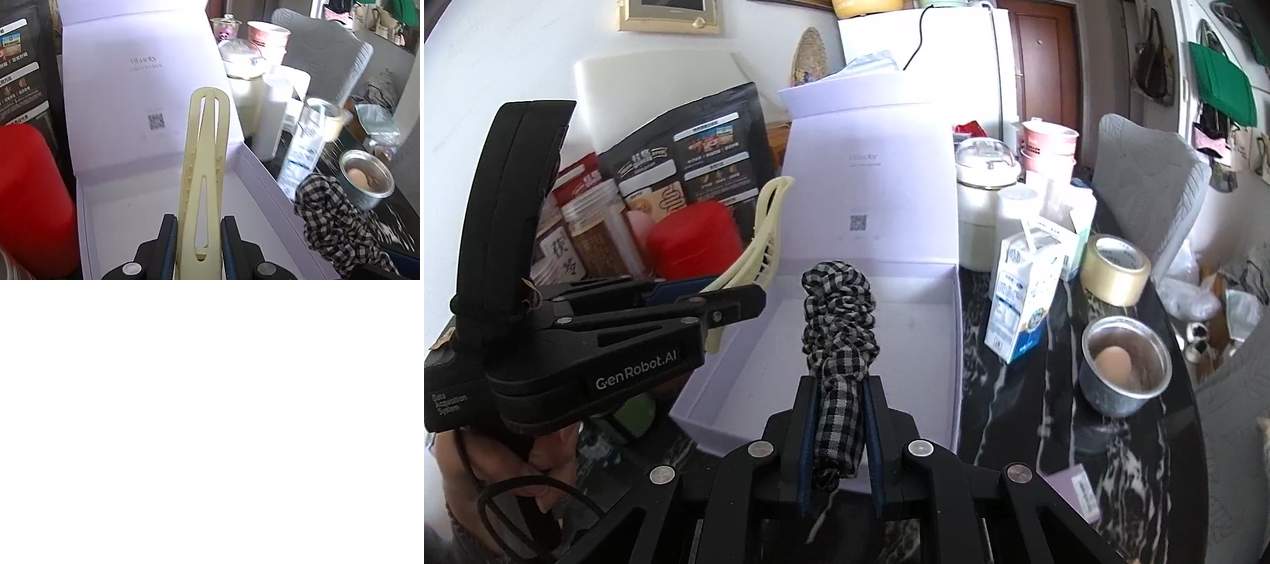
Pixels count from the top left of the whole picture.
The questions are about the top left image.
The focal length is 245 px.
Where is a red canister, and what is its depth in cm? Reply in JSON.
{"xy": [13, 191], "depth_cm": 14.3}
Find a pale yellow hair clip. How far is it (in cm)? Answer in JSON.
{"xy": [203, 175], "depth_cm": 12.0}
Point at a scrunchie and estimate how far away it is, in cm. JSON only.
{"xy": [333, 223], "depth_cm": 11.0}
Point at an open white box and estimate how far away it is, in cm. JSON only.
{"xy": [125, 208], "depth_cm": 30.1}
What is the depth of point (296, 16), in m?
0.691
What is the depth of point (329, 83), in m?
0.565
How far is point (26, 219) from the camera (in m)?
0.157
